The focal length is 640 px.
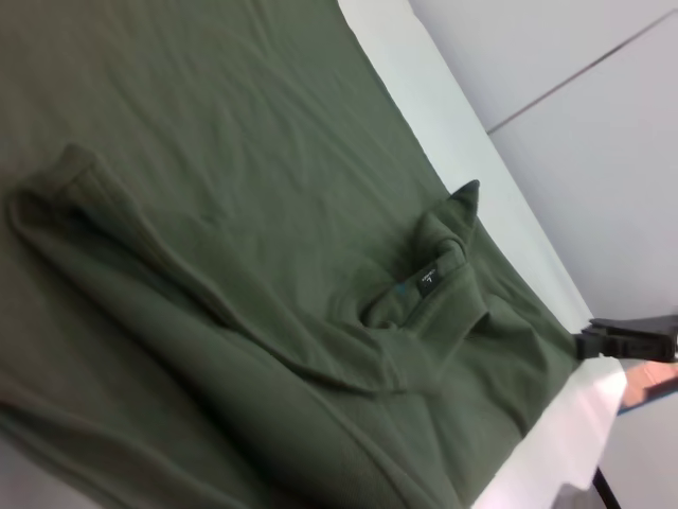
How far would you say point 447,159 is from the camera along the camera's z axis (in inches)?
26.51

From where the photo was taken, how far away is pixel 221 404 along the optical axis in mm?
238

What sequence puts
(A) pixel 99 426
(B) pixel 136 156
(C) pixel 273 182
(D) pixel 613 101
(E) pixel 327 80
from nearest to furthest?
(A) pixel 99 426 → (B) pixel 136 156 → (C) pixel 273 182 → (E) pixel 327 80 → (D) pixel 613 101

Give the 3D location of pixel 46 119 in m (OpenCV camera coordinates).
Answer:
(-0.104, -0.051, 0.238)

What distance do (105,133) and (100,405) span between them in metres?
0.114

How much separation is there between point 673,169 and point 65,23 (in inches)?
32.26

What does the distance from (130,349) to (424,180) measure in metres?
0.378

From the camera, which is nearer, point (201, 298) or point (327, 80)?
point (201, 298)

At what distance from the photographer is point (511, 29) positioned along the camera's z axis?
94.1 centimetres

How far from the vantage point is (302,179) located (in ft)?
1.239

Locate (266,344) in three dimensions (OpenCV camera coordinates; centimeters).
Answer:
(-2.8, 3.6, 27.1)

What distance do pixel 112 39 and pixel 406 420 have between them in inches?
9.11

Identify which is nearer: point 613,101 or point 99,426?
point 99,426

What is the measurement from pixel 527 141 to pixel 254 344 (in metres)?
0.785

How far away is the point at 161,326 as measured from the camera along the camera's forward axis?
230 millimetres

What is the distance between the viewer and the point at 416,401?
34.7cm

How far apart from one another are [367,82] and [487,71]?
0.459 m

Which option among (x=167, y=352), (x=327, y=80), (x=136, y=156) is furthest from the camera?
(x=327, y=80)

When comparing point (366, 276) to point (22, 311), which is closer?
point (22, 311)

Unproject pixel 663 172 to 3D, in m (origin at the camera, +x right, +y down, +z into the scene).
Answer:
(0.444, -0.117, 0.874)

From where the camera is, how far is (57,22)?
0.273 m

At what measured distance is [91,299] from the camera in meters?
0.220

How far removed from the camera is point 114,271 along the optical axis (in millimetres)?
229
